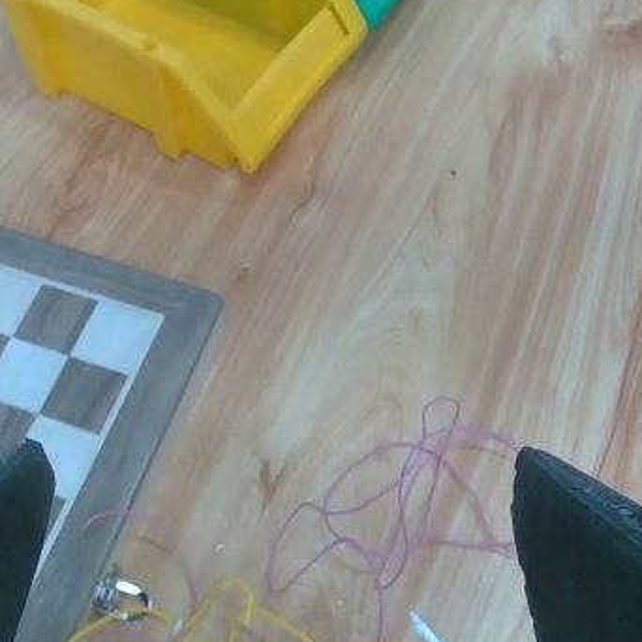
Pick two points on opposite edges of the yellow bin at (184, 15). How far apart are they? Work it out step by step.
Real size ≈ 18.9 cm
Edge pixels: (15, 41), (361, 41)
Size in the image = 361 − 15 = 346 px
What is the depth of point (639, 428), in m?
0.372
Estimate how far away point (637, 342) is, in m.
0.393
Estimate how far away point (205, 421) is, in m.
0.379
